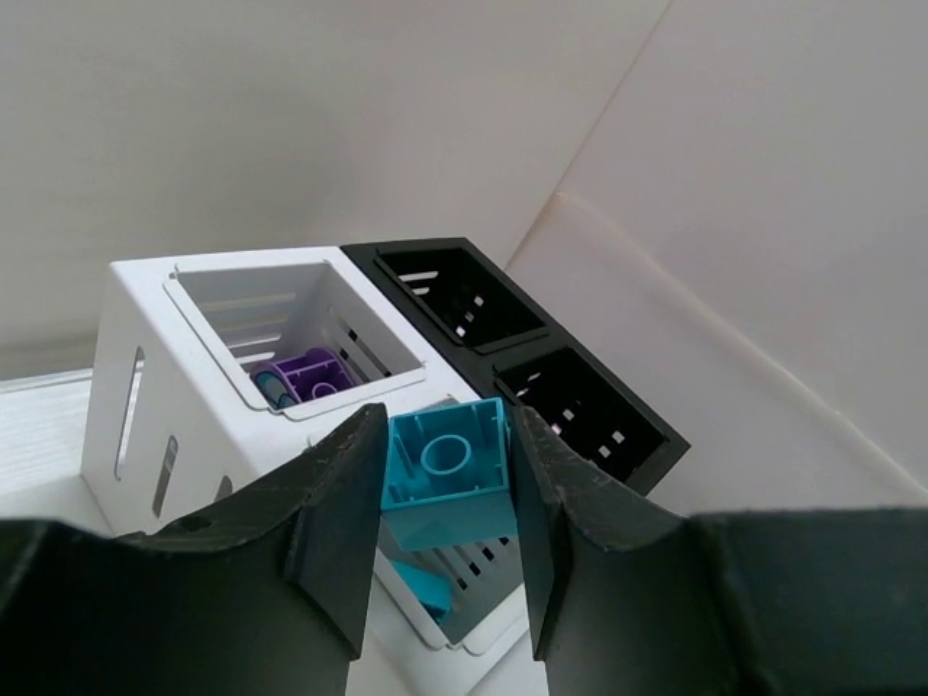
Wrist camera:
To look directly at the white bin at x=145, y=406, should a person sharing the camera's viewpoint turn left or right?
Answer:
left
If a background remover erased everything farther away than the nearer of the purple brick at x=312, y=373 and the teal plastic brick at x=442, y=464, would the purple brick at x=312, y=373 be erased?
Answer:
yes
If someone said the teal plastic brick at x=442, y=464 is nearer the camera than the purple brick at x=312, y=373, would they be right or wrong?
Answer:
right
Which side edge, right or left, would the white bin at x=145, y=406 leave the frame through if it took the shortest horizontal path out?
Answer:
left
